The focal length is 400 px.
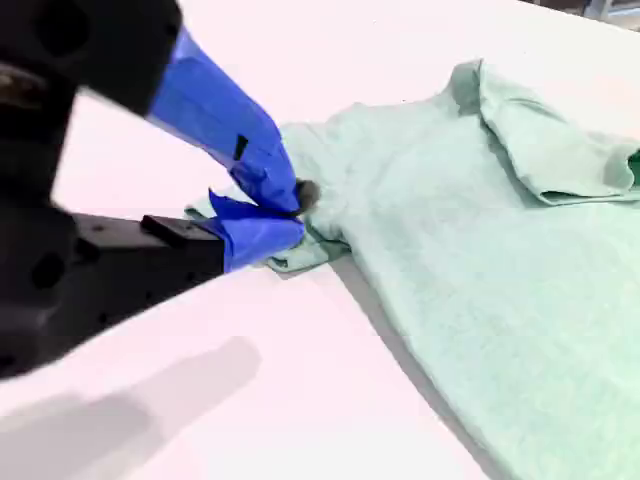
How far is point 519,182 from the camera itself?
0.17 m

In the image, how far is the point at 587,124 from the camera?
0.661ft

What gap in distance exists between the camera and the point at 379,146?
192 mm

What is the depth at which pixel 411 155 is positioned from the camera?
0.18m

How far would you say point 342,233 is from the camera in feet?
0.50

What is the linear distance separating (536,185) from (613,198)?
0.094 ft

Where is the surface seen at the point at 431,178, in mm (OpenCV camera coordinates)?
(47, -29, 171)

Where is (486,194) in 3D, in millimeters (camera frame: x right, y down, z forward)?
(68, -21, 163)

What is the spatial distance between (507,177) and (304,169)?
89 millimetres

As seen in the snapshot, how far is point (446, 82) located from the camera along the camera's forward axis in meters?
0.25

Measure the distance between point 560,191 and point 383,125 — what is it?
9.0cm

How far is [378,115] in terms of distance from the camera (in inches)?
8.32

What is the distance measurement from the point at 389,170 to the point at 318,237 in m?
0.05

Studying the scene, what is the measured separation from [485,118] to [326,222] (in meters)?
0.11

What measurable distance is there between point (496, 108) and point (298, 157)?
108 millimetres

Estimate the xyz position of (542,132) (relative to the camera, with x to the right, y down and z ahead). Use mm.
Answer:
(108, -56, 193)

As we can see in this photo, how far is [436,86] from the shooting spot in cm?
24.5

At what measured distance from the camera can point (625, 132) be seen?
0.19 m
